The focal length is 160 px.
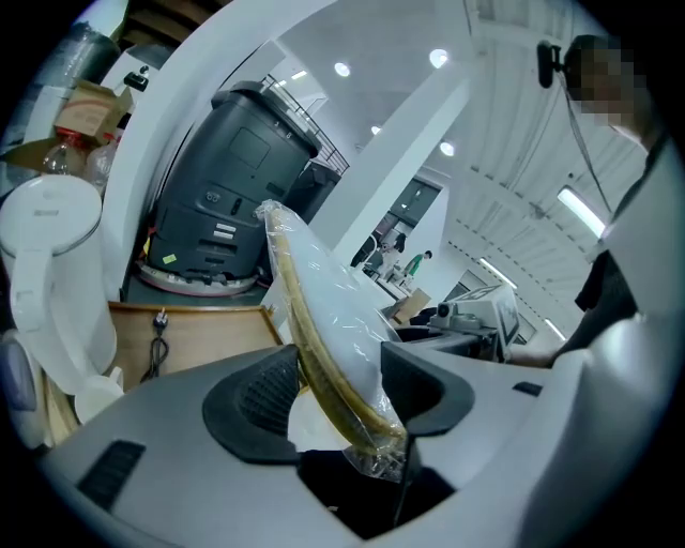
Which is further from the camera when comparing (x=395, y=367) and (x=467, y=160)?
(x=467, y=160)

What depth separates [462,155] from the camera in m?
1.55

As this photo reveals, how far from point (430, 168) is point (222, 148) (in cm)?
619.1

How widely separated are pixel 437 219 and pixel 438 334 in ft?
19.97

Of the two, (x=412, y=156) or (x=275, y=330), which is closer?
(x=275, y=330)

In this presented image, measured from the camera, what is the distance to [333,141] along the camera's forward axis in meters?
4.72

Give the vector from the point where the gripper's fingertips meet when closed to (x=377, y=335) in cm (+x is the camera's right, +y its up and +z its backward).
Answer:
(1.9, 0.5, -0.1)

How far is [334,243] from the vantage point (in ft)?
2.52

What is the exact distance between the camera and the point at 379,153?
0.71 m

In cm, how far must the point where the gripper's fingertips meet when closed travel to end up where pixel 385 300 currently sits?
123.1

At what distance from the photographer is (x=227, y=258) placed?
75.6cm

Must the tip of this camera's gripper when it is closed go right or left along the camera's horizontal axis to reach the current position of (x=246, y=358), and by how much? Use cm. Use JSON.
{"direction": "left", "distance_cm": 5.1}

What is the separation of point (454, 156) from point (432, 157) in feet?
11.06

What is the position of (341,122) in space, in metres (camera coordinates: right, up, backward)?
(0.040, 4.860, -4.239)

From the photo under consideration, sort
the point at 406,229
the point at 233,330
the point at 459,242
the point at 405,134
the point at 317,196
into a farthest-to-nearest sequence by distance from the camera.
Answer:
1. the point at 406,229
2. the point at 459,242
3. the point at 317,196
4. the point at 405,134
5. the point at 233,330

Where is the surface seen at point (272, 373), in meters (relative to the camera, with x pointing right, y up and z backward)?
(-0.032, -0.048, -0.063)

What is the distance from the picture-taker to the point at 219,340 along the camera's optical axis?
1.035 feet

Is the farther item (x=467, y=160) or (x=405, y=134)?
(x=467, y=160)

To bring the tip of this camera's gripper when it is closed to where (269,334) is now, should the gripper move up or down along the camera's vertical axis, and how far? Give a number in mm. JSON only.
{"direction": "down", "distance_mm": 141}

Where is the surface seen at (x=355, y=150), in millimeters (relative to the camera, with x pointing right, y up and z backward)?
(577, 4544, -5329)

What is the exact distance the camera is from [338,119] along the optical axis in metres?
4.11

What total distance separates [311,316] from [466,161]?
107.77 inches

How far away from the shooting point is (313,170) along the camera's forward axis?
1053 millimetres

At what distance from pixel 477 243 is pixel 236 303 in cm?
507.8

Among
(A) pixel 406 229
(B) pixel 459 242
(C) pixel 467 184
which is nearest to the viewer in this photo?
(C) pixel 467 184

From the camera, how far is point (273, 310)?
1.600ft

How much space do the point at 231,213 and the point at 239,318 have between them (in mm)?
511
